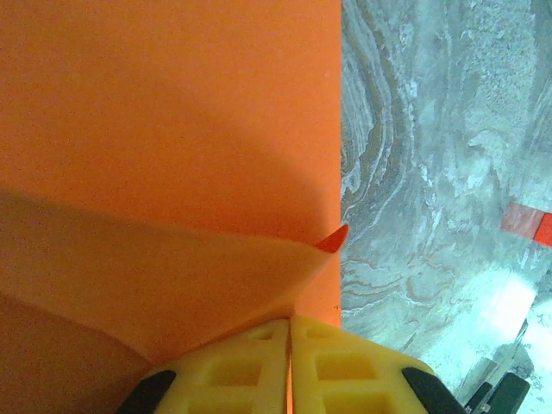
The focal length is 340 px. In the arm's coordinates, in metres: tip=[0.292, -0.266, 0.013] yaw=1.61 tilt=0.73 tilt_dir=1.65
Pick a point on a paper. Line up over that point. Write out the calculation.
Paper: at (173, 129)
Where the gripper would land: (283, 333)
Gap right in the picture ≈ -0.025 m
Gap up in the picture ≈ 0.059 m
Picture right, in the arm's axes = (cos(yaw), sin(yaw)) = (cos(1.61), sin(1.61)) = (-0.039, 0.999)
Picture up, in the arm's axes = (-sin(yaw), cos(yaw)) = (-0.999, -0.039)
Move = gap right · picture right + gap up · picture up = -0.025 · (-0.039, 0.999) + 0.059 · (-0.999, -0.039) = (-0.058, -0.027) m
New position = tip + move = (0.292, -0.266) + (-0.058, -0.027) = (0.234, -0.293) m
Distance to move = √((-0.058)² + (-0.027)²) = 0.064 m
Lined up to begin with (within 0.02 m)? 0.064 ≥ 0.02, so no
